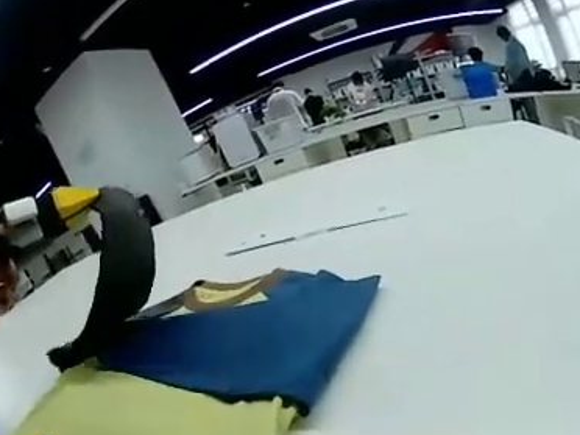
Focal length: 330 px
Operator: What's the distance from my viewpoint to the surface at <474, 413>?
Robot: 126 mm.
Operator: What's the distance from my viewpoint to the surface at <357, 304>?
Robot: 252 mm.
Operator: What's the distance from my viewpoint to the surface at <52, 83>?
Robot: 2643 mm.
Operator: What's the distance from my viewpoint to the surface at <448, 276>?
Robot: 250 mm.
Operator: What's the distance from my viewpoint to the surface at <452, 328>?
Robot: 193 mm.
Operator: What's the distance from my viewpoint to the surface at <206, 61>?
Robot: 4689 mm.
